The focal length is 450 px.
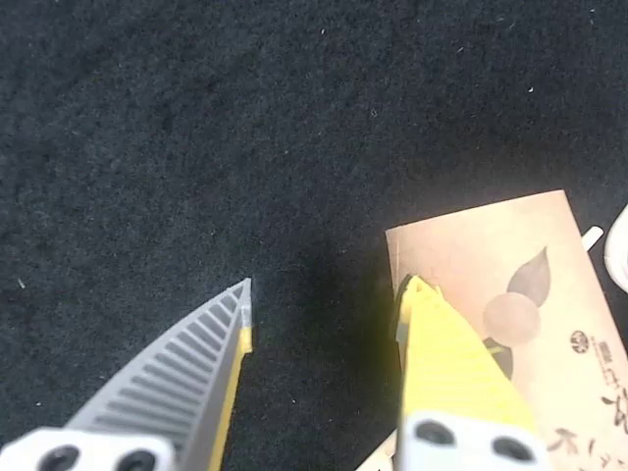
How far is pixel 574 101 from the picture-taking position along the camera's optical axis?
0.529 ft

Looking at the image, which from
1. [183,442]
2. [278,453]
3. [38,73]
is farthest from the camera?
[278,453]

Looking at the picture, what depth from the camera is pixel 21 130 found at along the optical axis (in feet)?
0.46

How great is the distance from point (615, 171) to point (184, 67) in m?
0.16

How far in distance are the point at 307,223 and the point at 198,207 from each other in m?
0.04

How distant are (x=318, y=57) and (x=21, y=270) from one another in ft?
0.39

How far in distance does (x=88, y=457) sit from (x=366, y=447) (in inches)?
4.95

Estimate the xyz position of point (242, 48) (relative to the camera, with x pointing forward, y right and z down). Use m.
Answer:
(0.146, -0.020, -0.059)

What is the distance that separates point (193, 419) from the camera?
83mm

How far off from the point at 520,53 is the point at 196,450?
6.25 inches

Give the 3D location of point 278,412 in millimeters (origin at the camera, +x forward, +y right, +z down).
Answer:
(164, -9, 67)

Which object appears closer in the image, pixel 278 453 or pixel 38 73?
pixel 38 73

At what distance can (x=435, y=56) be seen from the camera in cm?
15.3

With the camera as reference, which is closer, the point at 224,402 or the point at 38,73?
the point at 224,402

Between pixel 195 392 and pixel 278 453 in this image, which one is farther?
pixel 278 453

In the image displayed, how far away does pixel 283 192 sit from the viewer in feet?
0.50

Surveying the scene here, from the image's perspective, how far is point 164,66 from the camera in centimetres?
14.3

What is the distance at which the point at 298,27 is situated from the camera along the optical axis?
14.8cm

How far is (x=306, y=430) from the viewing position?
166 millimetres

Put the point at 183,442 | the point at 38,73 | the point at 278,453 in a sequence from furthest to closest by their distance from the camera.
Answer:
the point at 278,453 → the point at 38,73 → the point at 183,442

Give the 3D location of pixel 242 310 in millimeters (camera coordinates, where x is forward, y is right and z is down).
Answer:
(118, -16, 21)

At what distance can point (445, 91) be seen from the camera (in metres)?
0.15

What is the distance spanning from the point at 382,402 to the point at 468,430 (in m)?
0.10
